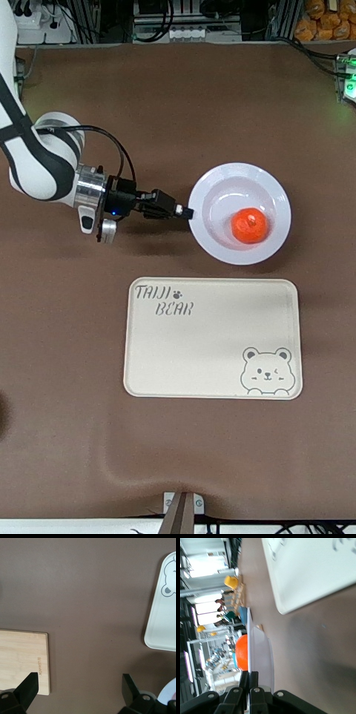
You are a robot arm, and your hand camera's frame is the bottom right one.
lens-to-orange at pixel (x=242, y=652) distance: 0.228 m
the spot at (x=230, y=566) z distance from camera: 1.176 m
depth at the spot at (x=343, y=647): 0.227 m
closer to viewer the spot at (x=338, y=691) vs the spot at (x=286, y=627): the spot at (x=338, y=691)
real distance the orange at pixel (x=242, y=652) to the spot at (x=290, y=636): 0.212 m
